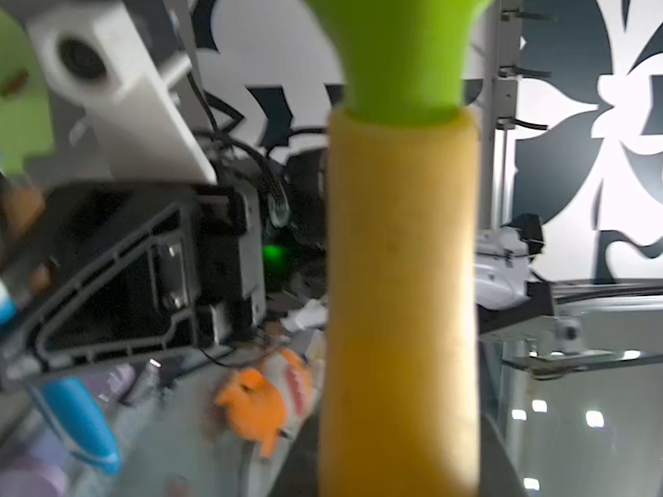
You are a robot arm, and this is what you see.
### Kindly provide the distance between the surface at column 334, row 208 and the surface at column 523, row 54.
707 mm

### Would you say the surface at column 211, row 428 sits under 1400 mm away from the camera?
yes

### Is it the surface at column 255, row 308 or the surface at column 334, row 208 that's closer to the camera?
the surface at column 334, row 208

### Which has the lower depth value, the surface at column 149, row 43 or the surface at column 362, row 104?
the surface at column 362, row 104

